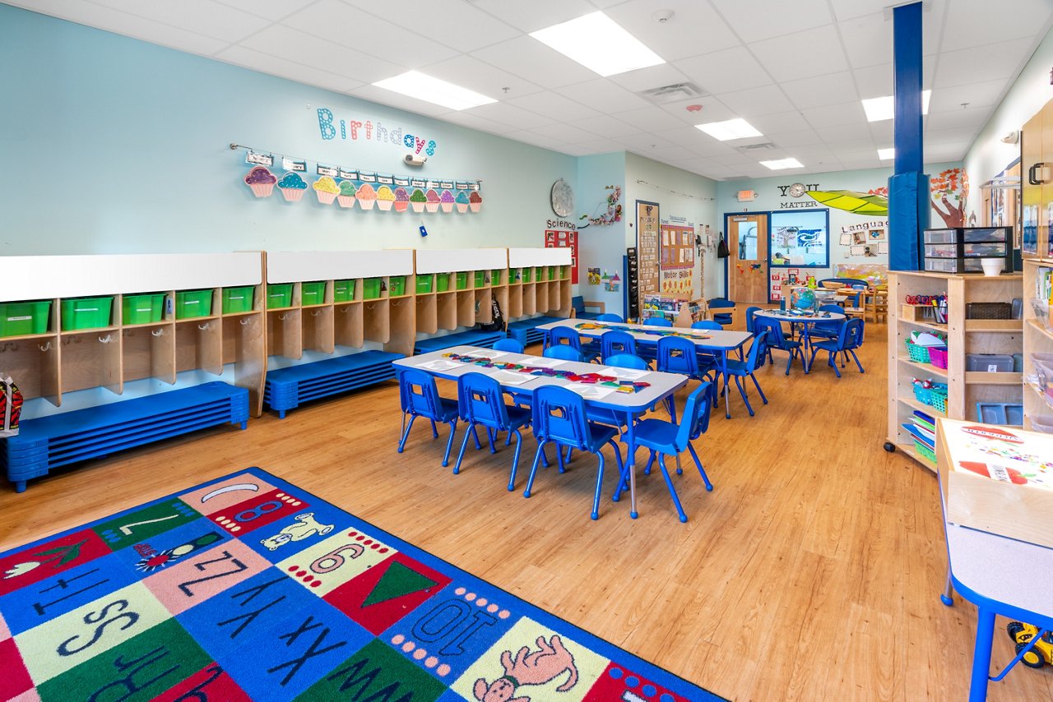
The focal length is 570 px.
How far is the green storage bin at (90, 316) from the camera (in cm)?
404.3
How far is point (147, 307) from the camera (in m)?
4.359
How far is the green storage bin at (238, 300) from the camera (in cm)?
496.5
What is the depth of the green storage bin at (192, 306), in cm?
466.0
